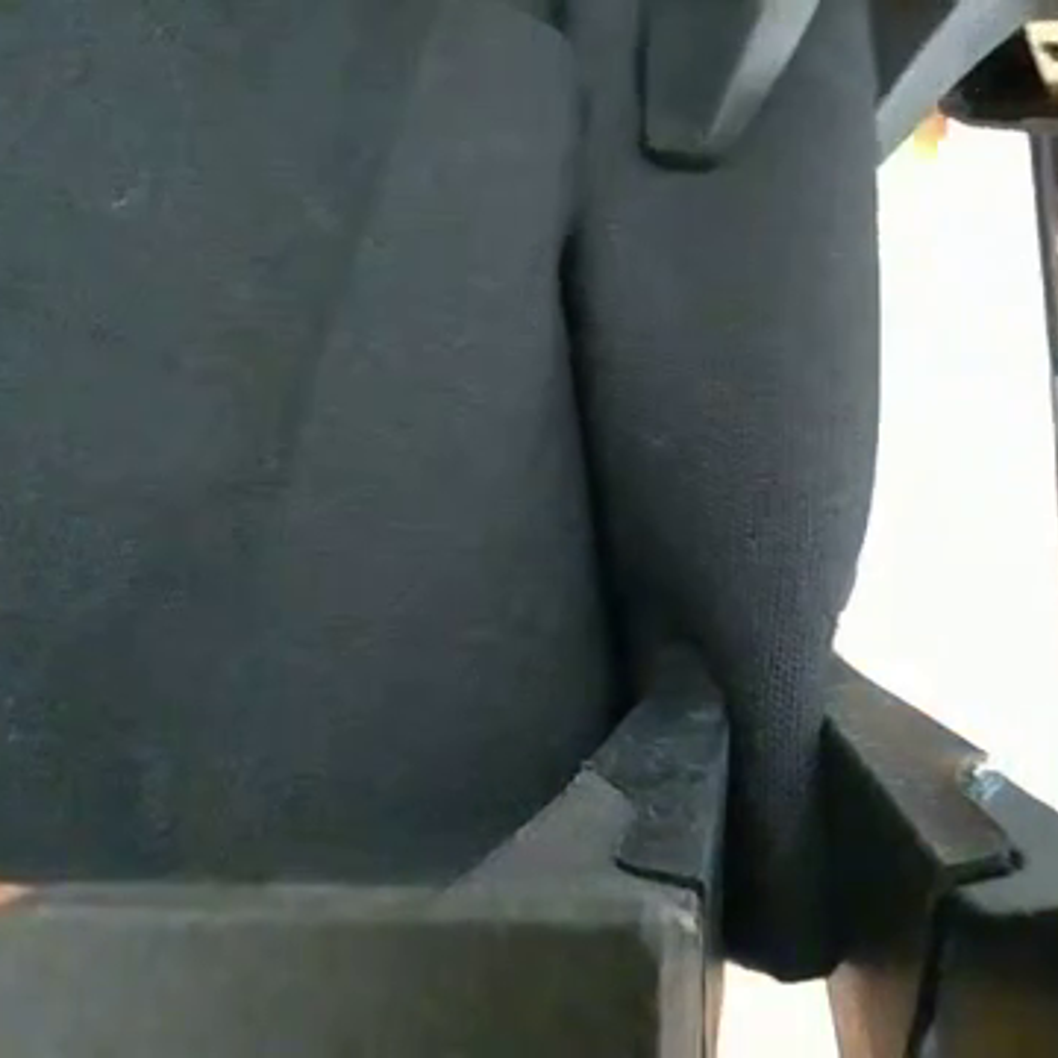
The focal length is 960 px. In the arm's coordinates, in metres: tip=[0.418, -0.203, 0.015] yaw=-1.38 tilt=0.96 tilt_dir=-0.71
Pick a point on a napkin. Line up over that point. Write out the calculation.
Napkin: pixel (762, 692)
Spot straight below the gripper: (614, 706)
Offset right in the picture ≈ -0.013 m (as if seen from straight overhead; perspective puts the point's pixel right of the landing spot)
Offset up in the picture ≈ 0.001 m
Picture right, in the arm's axes = (cos(yaw), sin(yaw)) = (cos(-1.38), sin(-1.38)) = (0.190, -0.982)
Picture up, in the arm's axes = (-sin(yaw), cos(yaw)) = (0.982, 0.190)
Move = offset right × picture right + offset up × picture up = -0.013 × (0.190, -0.982) + 0.001 × (0.982, 0.190) = (-0.001, 0.013) m
Target = tip + move = (0.418, -0.203) + (-0.001, 0.013) = (0.417, -0.190) m
Length of the move = √((-0.001)² + 0.013²) = 0.013 m
Lined up before moving (within 0.02 m)? 0.013 < 0.02, so yes
